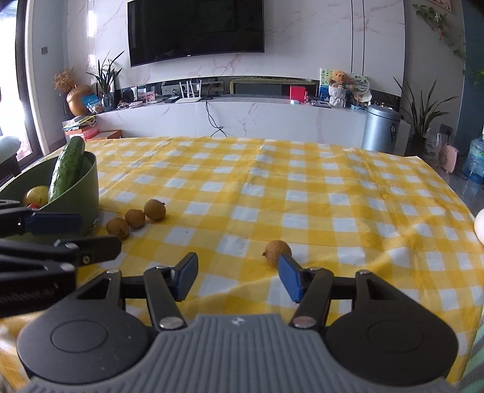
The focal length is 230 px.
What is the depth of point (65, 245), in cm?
10.5
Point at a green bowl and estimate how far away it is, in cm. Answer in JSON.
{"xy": [81, 198], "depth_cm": 21.3}
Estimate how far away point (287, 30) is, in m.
1.375
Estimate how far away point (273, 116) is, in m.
1.579
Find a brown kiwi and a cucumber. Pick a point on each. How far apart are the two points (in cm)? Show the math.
Brown kiwi: at (276, 247), depth ≈ 20.8 cm
Cucumber: at (68, 167), depth ≈ 22.2 cm
Offset in the image plane ≈ 26.1 cm
Depth offset = 22.2 - 20.8 = 1.4 cm
Straight-line distance = sqrt(offset in the image plane^2 + depth offset^2) = sqrt(26.1^2 + 1.4^2) = 26.1 cm
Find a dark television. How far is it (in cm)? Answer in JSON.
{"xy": [163, 29], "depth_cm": 143.3}
